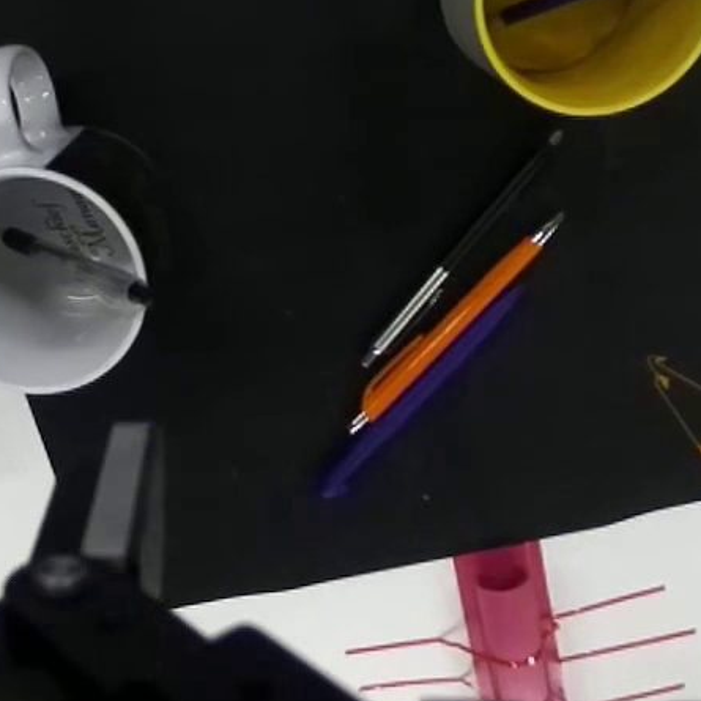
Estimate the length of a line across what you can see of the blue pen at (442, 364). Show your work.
True size ≈ 13.6 cm
Opposite edges: (320, 495), (515, 287)
Size in pixels = √((515 − 320)² + (495 − 287)²) = 285 px
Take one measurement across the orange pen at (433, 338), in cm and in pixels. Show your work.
True size ≈ 13.4 cm
Opposite edges: (353, 419), (559, 213)
Size in pixels = √((559 − 353)² + (419 − 213)²) = 291 px
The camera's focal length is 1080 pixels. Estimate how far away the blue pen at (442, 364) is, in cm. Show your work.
Depth = focal length × true size / size in pixels = 1080 × 13.6 / 285 = 51.5 cm
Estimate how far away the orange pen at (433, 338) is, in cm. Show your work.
Depth = focal length × true size / size in pixels = 1080 × 13.4 / 291 = 49.7 cm
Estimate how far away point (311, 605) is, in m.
0.560
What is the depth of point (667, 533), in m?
0.534
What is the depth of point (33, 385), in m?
0.413
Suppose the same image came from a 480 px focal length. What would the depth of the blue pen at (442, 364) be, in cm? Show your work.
Depth = focal length × true size / size in pixels = 480 × 13.6 / 285 = 22.9 cm
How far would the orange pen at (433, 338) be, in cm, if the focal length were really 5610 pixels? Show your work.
Depth = focal length × true size / size in pixels = 5610 × 13.4 / 291 = 258.3 cm
